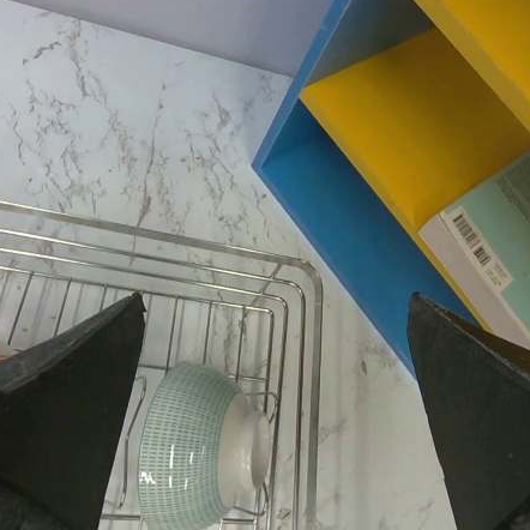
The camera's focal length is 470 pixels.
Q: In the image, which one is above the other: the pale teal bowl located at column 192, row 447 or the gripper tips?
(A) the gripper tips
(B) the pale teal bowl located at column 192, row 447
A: A
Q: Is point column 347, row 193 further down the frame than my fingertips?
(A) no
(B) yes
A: A
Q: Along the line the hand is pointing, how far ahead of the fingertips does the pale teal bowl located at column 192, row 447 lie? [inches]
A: 0.3 inches
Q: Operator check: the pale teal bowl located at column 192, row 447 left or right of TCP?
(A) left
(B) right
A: A
